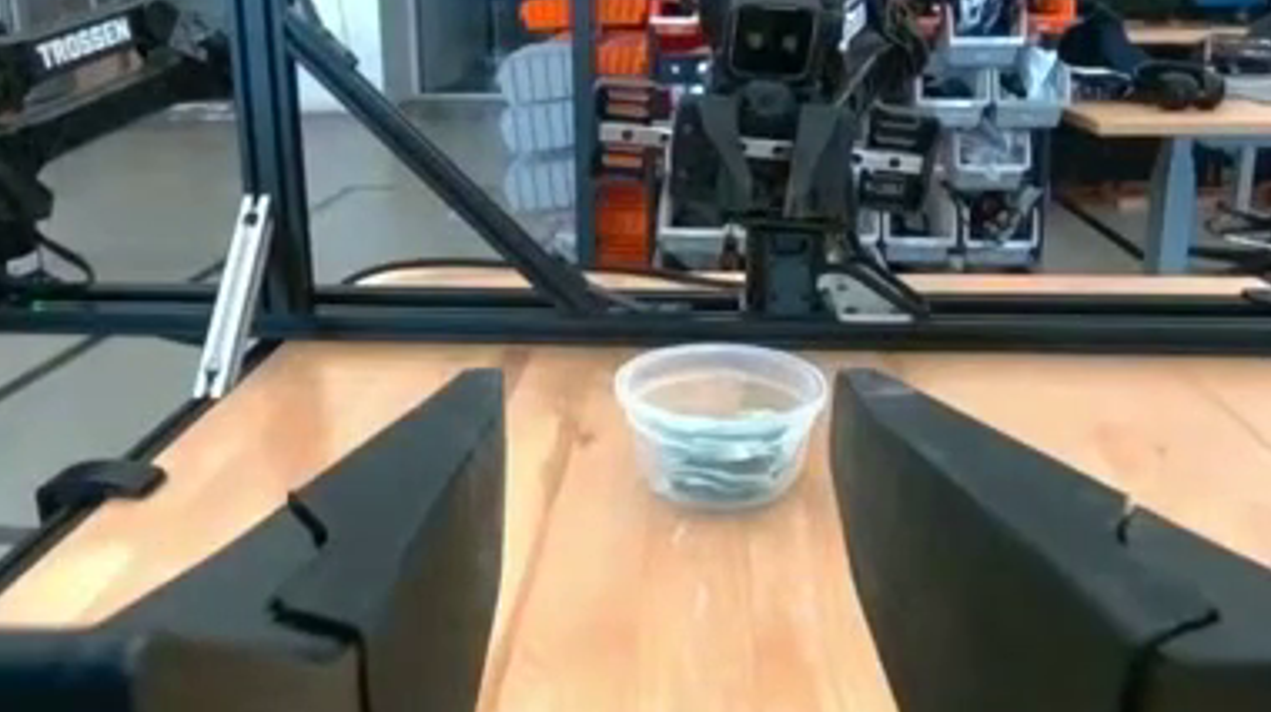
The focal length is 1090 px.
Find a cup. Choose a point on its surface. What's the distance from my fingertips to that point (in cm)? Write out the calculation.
Where the fingertips would meet: pixel (667, 410), depth ≈ 10.9 cm
Cup: pixel (717, 422), depth ≈ 49.8 cm
Forward = object depth - fingertip depth = 49.8 - 10.9 = 38.9 cm
Right of the fingertips ≈ 6.1 cm
Down from the fingertips ≈ 7.2 cm
Distance = √(forward² + right² + down²) = √(38.9² + 6.1² + 7.2²) = 40.0 cm
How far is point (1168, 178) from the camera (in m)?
2.34
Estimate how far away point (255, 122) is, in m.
0.74
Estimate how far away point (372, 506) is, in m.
0.07
